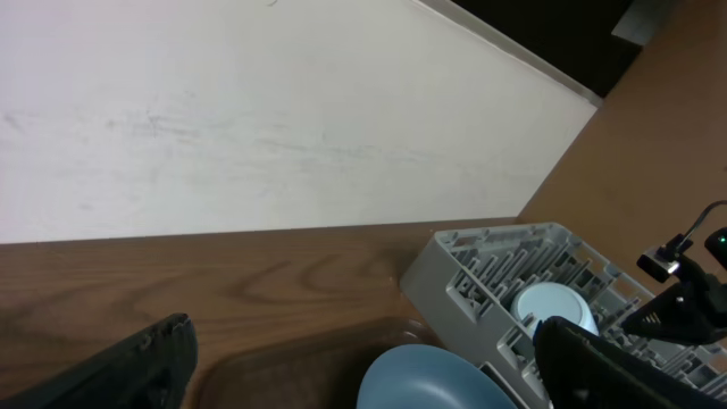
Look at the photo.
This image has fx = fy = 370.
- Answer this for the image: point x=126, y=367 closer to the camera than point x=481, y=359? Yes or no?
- Yes
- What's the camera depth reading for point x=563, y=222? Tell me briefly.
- Approximately 99.9cm.
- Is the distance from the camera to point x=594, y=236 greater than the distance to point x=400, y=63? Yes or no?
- Yes
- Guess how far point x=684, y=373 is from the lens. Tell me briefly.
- Estimated at 64.8cm.
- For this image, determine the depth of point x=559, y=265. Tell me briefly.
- About 81.4cm.
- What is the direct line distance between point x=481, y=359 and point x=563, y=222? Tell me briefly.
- Roughly 67.8cm.
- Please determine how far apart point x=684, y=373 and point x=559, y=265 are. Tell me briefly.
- Looks like 27.0cm.
